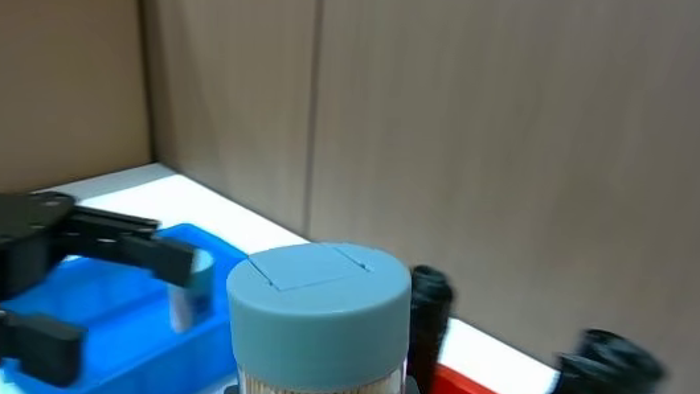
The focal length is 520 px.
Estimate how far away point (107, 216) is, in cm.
23.5
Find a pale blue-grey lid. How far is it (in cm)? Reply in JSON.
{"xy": [320, 310], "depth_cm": 11.1}
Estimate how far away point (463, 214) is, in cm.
54.9
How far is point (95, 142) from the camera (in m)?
0.857
